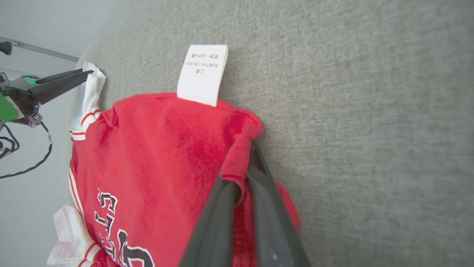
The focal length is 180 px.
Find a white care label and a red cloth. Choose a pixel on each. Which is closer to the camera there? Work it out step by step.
White care label: pixel (206, 56), depth ≈ 10.5 cm
Red cloth: pixel (147, 161), depth ≈ 14.4 cm
Depths: 10.5 < 14.4
Closer: white care label
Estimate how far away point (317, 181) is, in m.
0.078
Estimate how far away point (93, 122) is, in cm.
22.1
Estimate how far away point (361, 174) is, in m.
0.069
